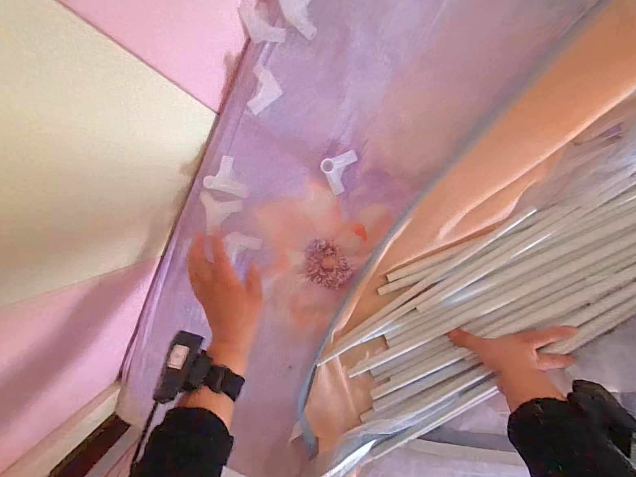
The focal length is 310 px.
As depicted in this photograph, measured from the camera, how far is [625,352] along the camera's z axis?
430 mm

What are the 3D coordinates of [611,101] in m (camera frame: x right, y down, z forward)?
(0.377, -0.176, 0.397)

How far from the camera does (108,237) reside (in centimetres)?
37.9

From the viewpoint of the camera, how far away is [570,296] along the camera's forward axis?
0.46 metres

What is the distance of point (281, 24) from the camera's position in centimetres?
44.6

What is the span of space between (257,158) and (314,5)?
0.22 meters

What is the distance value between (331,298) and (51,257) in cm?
35.0

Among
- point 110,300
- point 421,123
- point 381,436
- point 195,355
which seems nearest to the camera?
point 195,355

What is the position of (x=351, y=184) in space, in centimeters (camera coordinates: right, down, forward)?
(5.1, -8.0, 46.4)

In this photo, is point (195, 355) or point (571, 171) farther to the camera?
point (571, 171)

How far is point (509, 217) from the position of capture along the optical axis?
0.43m

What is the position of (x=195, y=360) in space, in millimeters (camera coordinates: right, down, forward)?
(-134, 134, 338)

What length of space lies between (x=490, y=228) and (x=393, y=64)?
0.903ft

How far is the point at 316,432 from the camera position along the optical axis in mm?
500

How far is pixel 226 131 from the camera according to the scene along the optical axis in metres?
0.47

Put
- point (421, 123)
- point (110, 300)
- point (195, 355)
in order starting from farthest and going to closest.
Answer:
point (421, 123) > point (110, 300) > point (195, 355)

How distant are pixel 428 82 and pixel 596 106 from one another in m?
0.22

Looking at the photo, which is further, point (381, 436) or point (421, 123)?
point (381, 436)

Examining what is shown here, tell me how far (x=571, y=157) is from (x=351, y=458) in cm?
54.6

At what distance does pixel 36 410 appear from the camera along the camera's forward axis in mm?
369

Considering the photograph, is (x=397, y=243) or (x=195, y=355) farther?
(x=397, y=243)

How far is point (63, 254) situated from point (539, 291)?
625mm

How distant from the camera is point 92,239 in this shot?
0.36m
